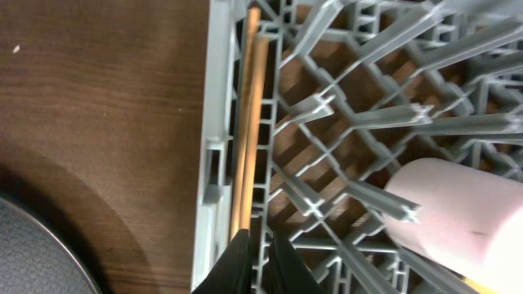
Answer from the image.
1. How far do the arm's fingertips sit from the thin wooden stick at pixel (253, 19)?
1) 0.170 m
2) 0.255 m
1
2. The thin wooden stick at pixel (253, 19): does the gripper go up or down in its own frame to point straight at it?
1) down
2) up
2
